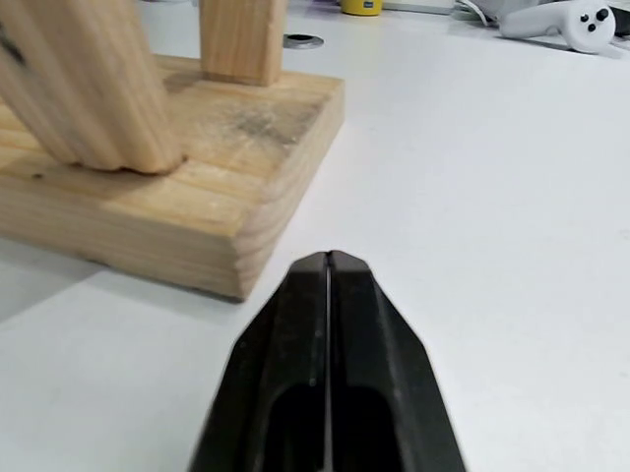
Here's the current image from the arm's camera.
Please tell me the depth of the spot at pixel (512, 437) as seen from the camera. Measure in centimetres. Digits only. 7.0
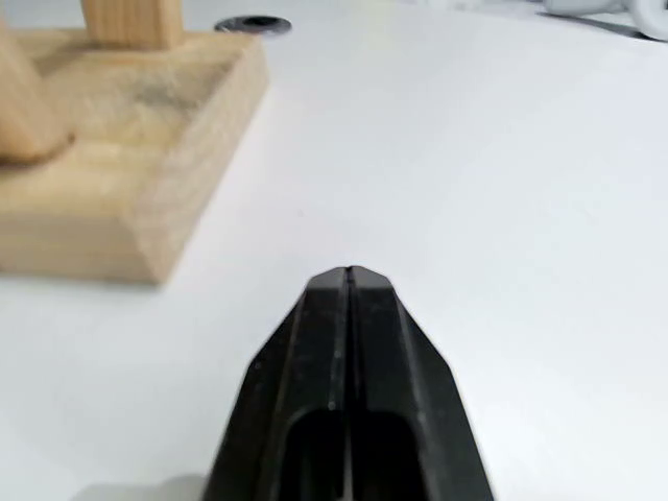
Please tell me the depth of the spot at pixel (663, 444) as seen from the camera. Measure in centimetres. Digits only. 7.2
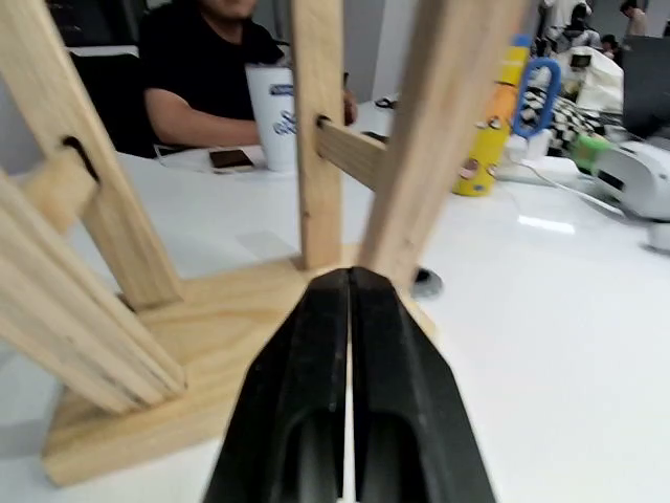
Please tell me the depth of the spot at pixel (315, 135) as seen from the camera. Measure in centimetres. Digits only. 22.3
